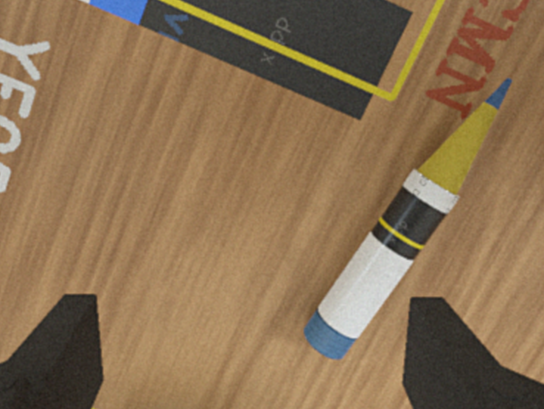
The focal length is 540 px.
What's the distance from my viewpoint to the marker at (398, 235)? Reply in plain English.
Relative to the camera, the marker at (398, 235) sits at a depth of 180 millimeters.
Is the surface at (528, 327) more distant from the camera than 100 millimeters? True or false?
true
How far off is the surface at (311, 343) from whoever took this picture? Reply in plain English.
The distance from the camera to the surface at (311, 343) is 194 millimeters.
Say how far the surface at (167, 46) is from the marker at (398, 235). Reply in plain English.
Measured in 3D, the distance from the surface at (167, 46) to the marker at (398, 235) is 98 millimeters.
